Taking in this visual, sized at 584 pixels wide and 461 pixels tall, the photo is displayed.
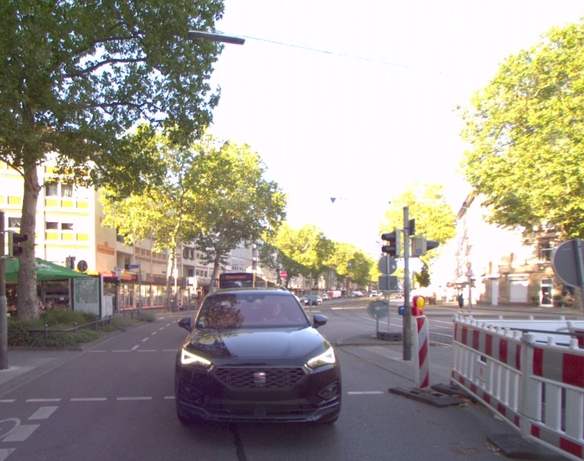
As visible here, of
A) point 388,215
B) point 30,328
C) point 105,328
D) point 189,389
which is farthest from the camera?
point 388,215

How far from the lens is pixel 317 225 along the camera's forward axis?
8350cm

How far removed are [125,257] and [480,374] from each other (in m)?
37.1

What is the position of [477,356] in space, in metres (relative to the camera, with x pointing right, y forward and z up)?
(2.19, 5.01, -1.57)

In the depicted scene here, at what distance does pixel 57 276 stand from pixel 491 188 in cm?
3251

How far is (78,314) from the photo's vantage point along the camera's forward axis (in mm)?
12730

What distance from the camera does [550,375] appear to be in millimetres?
3635

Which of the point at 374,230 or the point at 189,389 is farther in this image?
the point at 374,230

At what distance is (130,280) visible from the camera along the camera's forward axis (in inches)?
1287

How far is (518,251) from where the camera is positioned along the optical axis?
4831 cm

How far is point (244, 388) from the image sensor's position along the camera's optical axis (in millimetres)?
3295

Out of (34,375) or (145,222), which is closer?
(34,375)

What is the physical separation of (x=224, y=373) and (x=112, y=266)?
111ft

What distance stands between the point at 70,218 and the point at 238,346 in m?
30.8

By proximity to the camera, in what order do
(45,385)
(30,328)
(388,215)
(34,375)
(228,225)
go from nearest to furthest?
(45,385), (34,375), (30,328), (228,225), (388,215)

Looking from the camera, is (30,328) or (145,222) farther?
(145,222)

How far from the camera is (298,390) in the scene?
339 centimetres

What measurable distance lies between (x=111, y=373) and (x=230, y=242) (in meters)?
39.8

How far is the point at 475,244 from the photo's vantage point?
6242 centimetres

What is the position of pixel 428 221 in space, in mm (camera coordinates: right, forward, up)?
(17542, 57811, 642)

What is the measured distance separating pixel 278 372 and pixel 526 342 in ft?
14.1

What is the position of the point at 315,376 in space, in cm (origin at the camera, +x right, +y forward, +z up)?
(22, 365, -144)

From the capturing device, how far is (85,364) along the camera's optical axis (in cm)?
776
